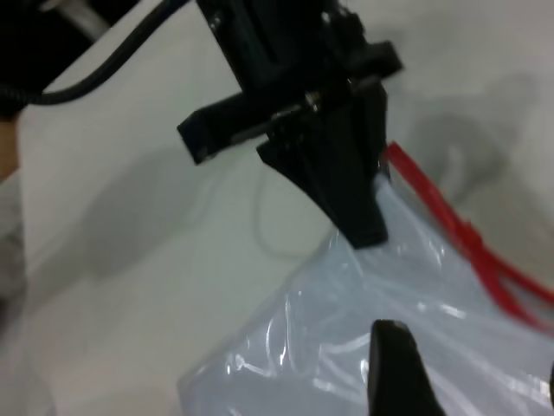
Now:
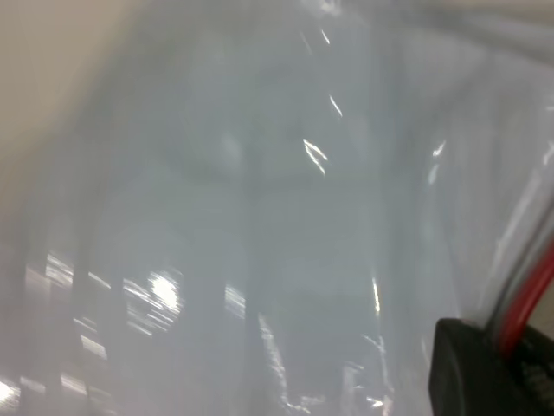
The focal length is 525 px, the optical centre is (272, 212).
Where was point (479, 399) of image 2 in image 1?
on the gripper
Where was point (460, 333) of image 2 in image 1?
on the gripper
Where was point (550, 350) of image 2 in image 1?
on the gripper
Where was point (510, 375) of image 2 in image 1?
on the gripper
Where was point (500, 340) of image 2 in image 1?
on the gripper
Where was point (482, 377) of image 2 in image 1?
on the gripper
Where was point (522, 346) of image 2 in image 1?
on the gripper
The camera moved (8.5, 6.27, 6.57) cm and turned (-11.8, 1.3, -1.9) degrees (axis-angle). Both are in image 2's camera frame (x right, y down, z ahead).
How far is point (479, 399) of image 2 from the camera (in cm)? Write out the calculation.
Same point in image 1: it moves with the camera, so can't triangulate
Depth by eye ≈ 9.3 cm
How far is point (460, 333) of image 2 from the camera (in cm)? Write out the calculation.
Same point in image 1: it moves with the camera, so can't triangulate
Depth by eye ≈ 11.7 cm
